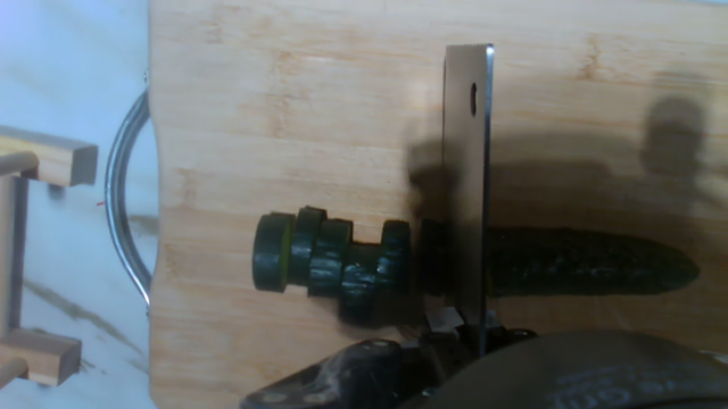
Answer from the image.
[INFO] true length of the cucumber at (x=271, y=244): 3.5 centimeters
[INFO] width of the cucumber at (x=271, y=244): 1.6 centimeters
